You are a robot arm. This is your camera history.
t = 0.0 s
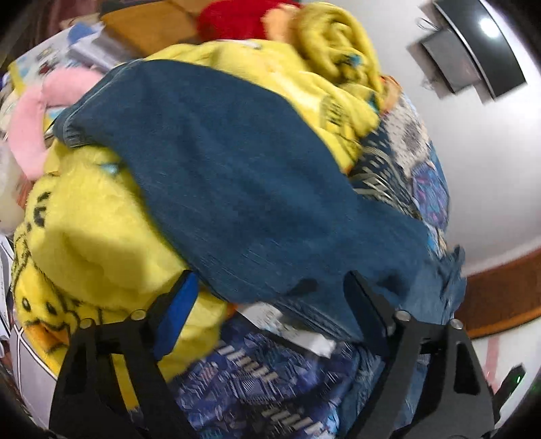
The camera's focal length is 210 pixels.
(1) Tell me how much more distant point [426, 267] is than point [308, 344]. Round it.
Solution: 13 cm.
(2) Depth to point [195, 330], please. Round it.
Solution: 12 cm.
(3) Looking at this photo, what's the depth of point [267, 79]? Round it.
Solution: 18 cm.
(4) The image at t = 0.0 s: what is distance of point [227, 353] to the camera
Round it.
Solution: 15 cm.
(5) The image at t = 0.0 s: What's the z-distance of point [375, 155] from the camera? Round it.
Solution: 25 cm.
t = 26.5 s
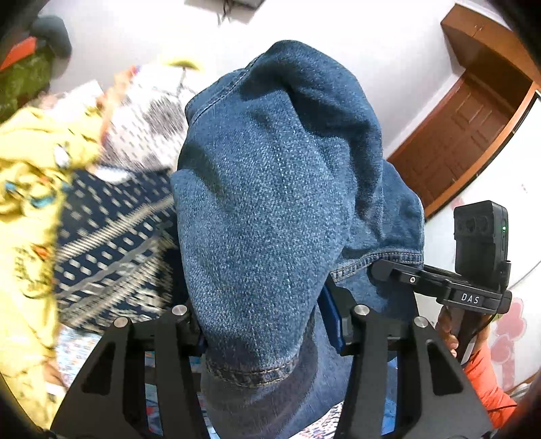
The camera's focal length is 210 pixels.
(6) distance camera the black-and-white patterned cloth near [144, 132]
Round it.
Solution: 33 cm.
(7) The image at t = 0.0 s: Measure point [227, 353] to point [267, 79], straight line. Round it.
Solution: 26 cm.
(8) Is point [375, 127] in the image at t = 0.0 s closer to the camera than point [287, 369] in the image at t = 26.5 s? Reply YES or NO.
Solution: NO.
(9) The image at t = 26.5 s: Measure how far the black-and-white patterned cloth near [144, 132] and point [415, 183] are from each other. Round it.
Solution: 209 cm.
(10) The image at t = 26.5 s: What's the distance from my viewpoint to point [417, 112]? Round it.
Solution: 157 cm.
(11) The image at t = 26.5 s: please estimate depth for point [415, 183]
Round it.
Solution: 163 cm.
